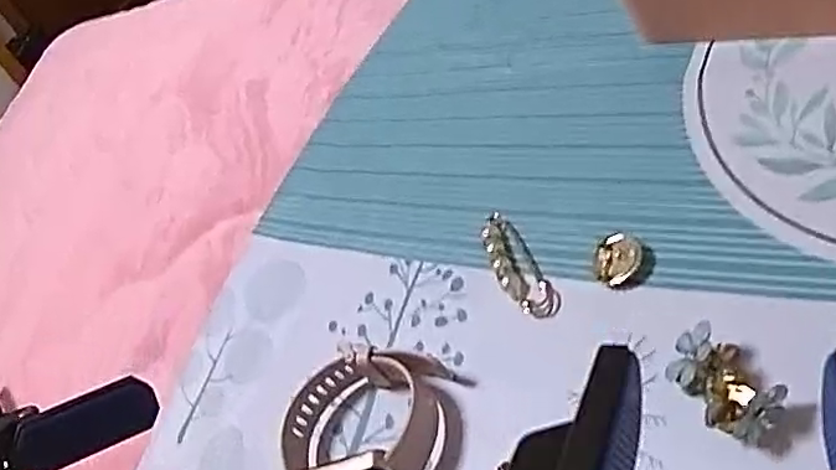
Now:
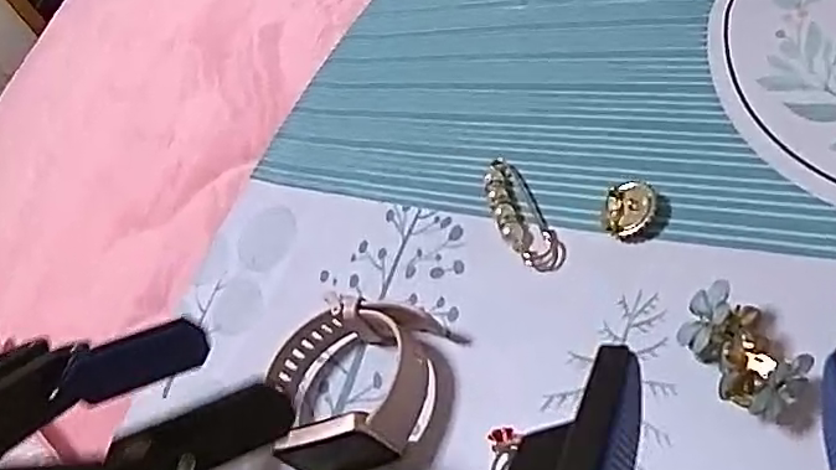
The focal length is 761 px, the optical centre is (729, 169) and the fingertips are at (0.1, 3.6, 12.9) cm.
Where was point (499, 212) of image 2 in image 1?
[497, 264]
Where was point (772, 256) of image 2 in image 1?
[748, 298]
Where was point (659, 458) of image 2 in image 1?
out of view
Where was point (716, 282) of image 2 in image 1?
[699, 323]
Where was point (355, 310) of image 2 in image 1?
[367, 357]
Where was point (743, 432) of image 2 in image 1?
[727, 455]
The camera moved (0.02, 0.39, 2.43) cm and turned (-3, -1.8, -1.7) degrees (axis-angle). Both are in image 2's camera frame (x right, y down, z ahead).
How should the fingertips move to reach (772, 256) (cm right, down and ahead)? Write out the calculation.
Match in image 1: (748, 298)
Lens distortion: small
With the camera's turn undone = (748, 298) rotated by (3, 1.8, 1.7) degrees = (768, 258)
Parallax in x = 768 - 772 = -4 px, too small to triangulate
Depth ~ 21.5 cm
Right of the camera = (x - centre x) * depth / focal length = (772 - 729) * 21.5 / 761 = 1.2 cm
Down from the camera = (y - centre y) * depth / focal length = (256 - 169) * 21.5 / 761 = 2.5 cm
Offset = (right, down, depth) - fingertips = (1.2, 2.5, 21.5) - (0.1, 3.6, 12.9) = (1.1, -1.1, 8.6) cm
Between the fingers? no
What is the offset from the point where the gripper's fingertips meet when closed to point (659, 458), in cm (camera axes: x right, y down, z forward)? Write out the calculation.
Match in image 1: out of view, so can't triangulate
Depth ~ 18.7 cm
Right of the camera ~ -1.8 cm
Down from the camera ~ 7.5 cm
Offset = (right, down, depth) - fingertips = (-1.8, 7.5, 18.7) - (0.1, 3.6, 12.9) = (-1.9, 3.9, 5.8) cm
Between the fingers? no
